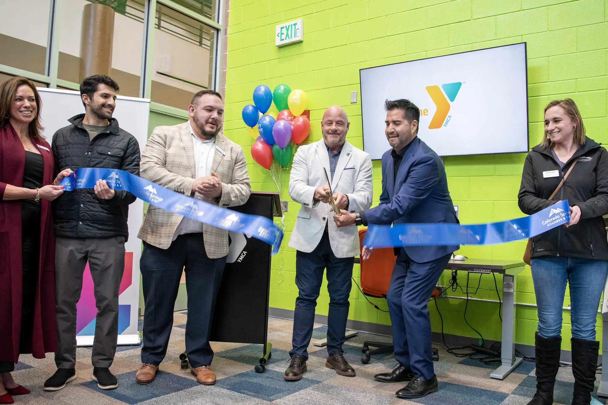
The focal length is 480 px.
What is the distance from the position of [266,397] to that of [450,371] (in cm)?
132

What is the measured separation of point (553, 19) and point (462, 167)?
1.28m

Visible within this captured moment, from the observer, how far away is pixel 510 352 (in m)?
3.06

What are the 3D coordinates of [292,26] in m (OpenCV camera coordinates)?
(-0.11, -1.81, 4.96)

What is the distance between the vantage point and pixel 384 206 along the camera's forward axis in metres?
2.65

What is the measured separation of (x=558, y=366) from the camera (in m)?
2.41

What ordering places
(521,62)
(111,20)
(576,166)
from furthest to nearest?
(111,20) > (521,62) > (576,166)

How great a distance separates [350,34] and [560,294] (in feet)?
10.6

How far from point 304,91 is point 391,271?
220 centimetres

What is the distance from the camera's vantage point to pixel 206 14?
5.55 m

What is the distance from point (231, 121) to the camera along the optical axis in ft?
17.8

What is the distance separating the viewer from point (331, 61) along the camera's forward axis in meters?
4.70

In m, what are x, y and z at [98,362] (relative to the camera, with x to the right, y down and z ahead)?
(-1.10, 0.86, 2.59)

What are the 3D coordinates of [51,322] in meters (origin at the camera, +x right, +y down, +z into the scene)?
(-1.29, 0.61, 2.49)

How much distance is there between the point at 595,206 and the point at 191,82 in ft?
14.5

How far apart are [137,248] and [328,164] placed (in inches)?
70.6

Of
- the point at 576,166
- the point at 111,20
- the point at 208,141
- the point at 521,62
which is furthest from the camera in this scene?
the point at 111,20

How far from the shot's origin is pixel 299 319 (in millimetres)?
2913

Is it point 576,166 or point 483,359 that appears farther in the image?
point 483,359

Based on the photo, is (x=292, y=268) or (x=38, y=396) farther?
(x=292, y=268)

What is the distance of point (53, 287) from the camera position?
251 centimetres

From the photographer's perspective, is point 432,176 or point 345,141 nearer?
point 432,176

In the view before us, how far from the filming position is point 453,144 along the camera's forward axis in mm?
3890
